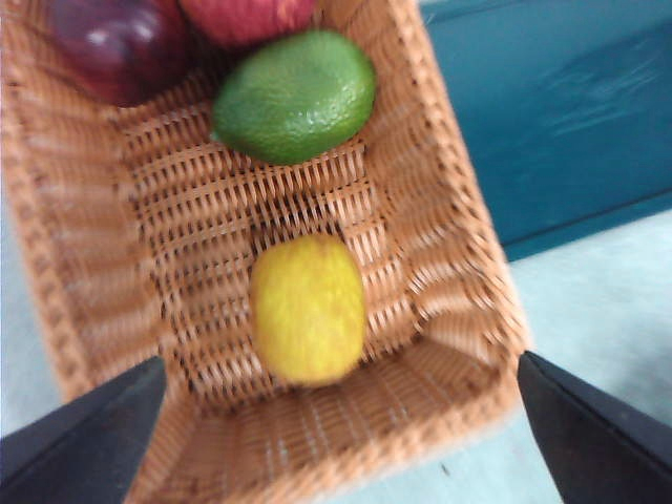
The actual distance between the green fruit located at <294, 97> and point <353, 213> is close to 2.9 inches.
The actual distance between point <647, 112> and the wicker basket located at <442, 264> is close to 7.0 inches.
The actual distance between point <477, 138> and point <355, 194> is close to 3.3 inches.
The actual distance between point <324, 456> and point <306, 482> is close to 0.5 inches.
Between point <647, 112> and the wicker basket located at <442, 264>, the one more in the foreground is the wicker basket located at <442, 264>.
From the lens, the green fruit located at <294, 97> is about 8.4 inches away.
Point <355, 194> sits 10.4 inches from the camera.
